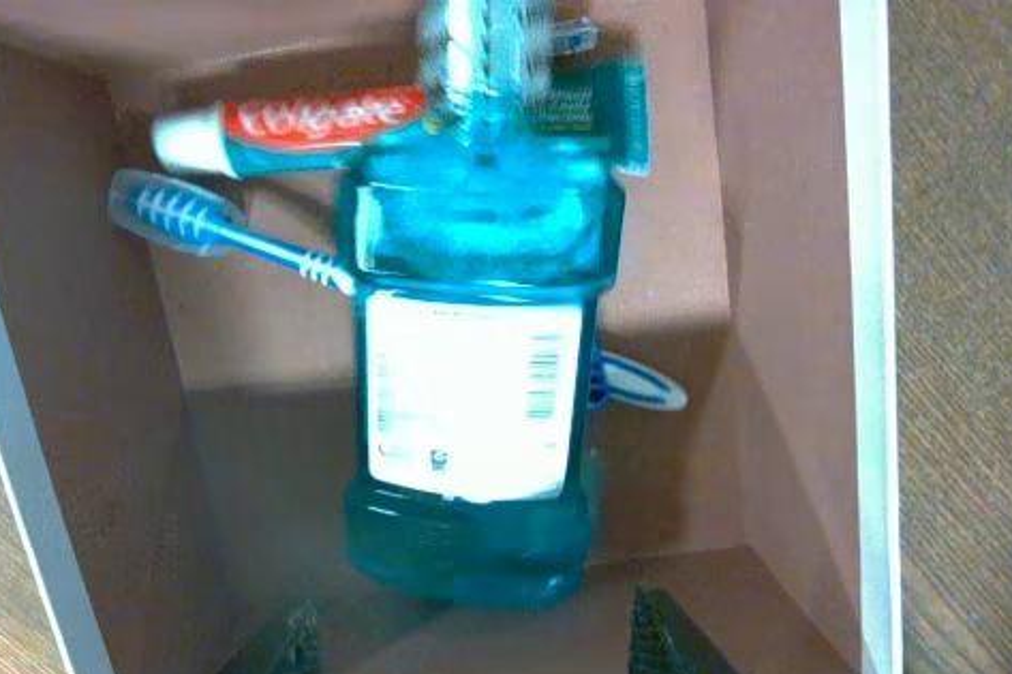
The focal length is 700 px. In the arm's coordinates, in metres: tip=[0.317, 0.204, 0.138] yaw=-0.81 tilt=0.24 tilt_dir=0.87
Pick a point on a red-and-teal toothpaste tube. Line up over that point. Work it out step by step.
Red-and-teal toothpaste tube: pixel (262, 138)
Where the gripper would land: (457, 446)
Error right in the image ≈ -0.056 m
Error up in the image ≈ 0.082 m
Image right, in the arm's axes = (cos(yaw), sin(yaw)) = (cos(-0.81), sin(-0.81)) = (0.689, -0.724)
Image up, in the arm's axes = (-sin(yaw), cos(yaw)) = (0.724, 0.689)
Move = error right * image right + error up * image up = -0.056 * (0.689, -0.724) + 0.082 * (0.724, 0.689) = (0.021, 0.097) m
New position = tip + move = (0.317, 0.204) + (0.021, 0.097) = (0.338, 0.301) m
Distance to move = sqrt(0.021^2 + 0.097^2) = 0.099 m
Lined up before the move (within 0.02 m)? 0.099 >= 0.02, so no
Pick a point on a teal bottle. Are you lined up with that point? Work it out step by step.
Teal bottle: pixel (480, 215)
Where the gripper would land: (457, 446)
Error right in the image ≈ 0.005 m
Error up in the image ≈ 0.060 m
Image right, in the arm's axes = (cos(yaw), sin(yaw)) = (cos(-0.81), sin(-0.81)) = (0.689, -0.724)
Image up, in the arm's axes = (-sin(yaw), cos(yaw)) = (0.724, 0.689)
Move = error right * image right + error up * image up = 0.005 * (0.689, -0.724) + 0.060 * (0.724, 0.689) = (0.047, 0.038) m
New position = tip + move = (0.317, 0.204) + (0.047, 0.038) = (0.364, 0.242) m
Distance to move = sqrt(0.047^2 + 0.038^2) = 0.060 m
Lined up (within 0.02 m)? 0.060 >= 0.02, so no
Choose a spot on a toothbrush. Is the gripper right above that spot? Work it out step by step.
Toothbrush: pixel (161, 206)
Where the gripper would land: (457, 446)
Error right in the image ≈ -0.091 m
Error up in the image ≈ 0.064 m
Image right, in the arm's axes = (cos(yaw), sin(yaw)) = (cos(-0.81), sin(-0.81)) = (0.689, -0.724)
Image up, in the arm's axes = (-sin(yaw), cos(yaw)) = (0.724, 0.689)
Move = error right * image right + error up * image up = -0.091 * (0.689, -0.724) + 0.064 * (0.724, 0.689) = (-0.016, 0.110) m
New position = tip + move = (0.317, 0.204) + (-0.016, 0.110) = (0.301, 0.314) m
Distance to move = sqrt((-0.016)^2 + 0.110^2) = 0.111 m
Lined up (within 0.02 m)? 0.111 >= 0.02, so no
